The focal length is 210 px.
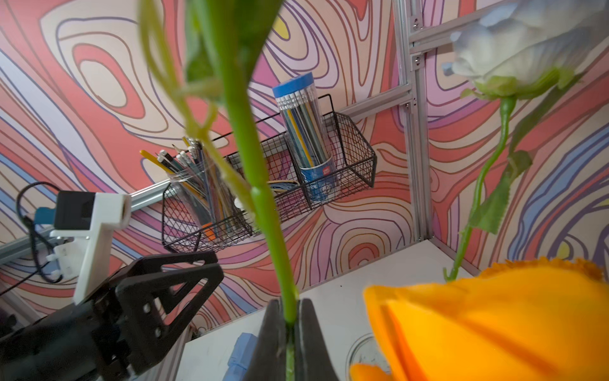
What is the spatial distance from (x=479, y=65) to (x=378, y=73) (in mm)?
365

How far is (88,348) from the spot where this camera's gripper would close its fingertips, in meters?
0.177

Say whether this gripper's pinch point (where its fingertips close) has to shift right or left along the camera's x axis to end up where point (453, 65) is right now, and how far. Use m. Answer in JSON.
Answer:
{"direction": "right", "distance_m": 0.133}

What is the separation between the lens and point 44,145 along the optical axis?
0.408 meters

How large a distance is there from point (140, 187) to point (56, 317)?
346 millimetres

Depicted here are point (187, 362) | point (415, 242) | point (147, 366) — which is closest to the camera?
point (147, 366)

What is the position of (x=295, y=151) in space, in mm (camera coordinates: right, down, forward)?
(2, -64, 382)

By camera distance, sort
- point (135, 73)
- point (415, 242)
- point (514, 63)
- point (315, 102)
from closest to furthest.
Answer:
1. point (514, 63)
2. point (315, 102)
3. point (135, 73)
4. point (415, 242)

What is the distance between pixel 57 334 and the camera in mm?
161

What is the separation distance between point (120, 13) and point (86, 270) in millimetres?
410

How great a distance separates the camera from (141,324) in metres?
0.162

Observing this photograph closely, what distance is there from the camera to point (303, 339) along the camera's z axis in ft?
0.225

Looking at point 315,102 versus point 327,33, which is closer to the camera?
point 315,102

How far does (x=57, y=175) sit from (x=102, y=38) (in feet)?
0.884

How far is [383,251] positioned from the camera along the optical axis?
65.4cm

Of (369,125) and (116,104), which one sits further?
(369,125)

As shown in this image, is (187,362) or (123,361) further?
(187,362)

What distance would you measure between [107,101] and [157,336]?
42.9cm

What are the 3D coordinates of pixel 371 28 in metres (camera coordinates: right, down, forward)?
(0.160, -0.311, 0.439)

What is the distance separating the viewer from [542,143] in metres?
0.315

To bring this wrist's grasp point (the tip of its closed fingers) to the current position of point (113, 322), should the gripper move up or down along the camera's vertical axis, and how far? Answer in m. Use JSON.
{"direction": "down", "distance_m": 0.049}

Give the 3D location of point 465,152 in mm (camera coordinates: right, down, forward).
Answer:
(355, -71, 438)

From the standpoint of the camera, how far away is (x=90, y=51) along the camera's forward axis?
37.2 centimetres

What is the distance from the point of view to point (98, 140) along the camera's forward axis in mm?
422

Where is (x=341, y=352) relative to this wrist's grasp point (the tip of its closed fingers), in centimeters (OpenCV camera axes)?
(9.5, 25.4, 33.1)

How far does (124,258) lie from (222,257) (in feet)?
0.740

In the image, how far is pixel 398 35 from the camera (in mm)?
446
